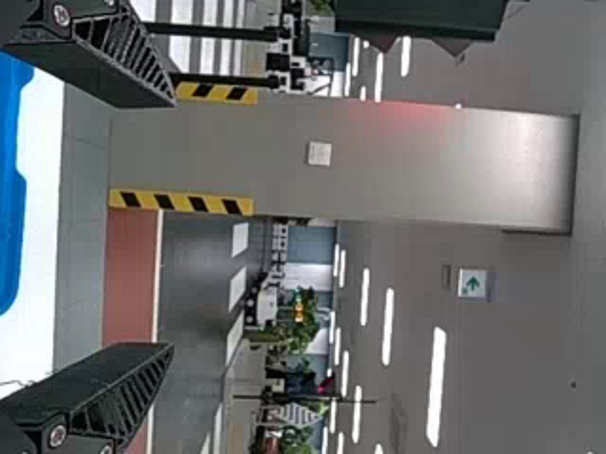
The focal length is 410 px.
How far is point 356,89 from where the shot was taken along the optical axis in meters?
8.280

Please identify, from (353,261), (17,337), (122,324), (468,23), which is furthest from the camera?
(353,261)

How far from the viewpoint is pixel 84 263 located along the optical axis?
83.54 inches

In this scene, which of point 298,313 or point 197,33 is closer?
point 197,33

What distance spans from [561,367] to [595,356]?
311 millimetres

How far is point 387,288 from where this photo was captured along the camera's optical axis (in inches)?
271.28

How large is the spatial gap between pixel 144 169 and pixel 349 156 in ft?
3.746

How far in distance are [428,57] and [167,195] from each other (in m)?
4.377

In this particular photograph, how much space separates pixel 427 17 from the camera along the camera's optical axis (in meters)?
1.678

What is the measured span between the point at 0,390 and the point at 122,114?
211.8cm

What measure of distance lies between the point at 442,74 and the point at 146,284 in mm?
3974

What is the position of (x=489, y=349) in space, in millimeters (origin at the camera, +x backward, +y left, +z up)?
(-3267, -1530, -1003)

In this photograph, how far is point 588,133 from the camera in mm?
2237

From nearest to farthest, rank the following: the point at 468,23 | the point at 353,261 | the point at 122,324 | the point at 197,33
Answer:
the point at 468,23, the point at 197,33, the point at 122,324, the point at 353,261

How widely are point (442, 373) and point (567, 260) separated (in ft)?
7.642

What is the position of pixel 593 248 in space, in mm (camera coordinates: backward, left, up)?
(-2141, -1593, -119)

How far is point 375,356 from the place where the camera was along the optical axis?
701.7cm

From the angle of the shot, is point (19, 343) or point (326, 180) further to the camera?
point (326, 180)

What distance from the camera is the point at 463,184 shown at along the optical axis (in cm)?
232.2

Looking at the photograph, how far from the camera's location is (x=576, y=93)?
235.9cm

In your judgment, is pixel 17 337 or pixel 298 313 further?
pixel 298 313

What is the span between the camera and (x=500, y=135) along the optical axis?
2.321 meters

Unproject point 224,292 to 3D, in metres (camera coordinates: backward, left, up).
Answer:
(-6.355, 1.191, -1.000)
